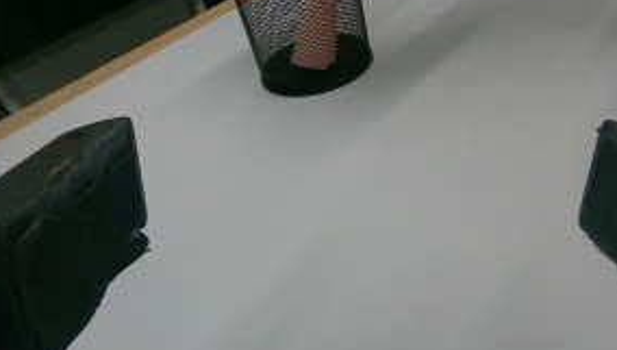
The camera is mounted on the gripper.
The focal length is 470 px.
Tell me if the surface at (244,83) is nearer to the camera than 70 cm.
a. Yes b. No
a. Yes
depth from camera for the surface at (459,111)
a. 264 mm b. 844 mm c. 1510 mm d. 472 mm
a. 264 mm
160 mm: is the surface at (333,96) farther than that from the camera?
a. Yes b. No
a. Yes
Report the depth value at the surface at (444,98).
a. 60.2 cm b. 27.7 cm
b. 27.7 cm
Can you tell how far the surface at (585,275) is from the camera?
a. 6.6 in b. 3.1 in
a. 6.6 in
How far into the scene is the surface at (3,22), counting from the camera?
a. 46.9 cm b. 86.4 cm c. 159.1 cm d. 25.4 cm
c. 159.1 cm
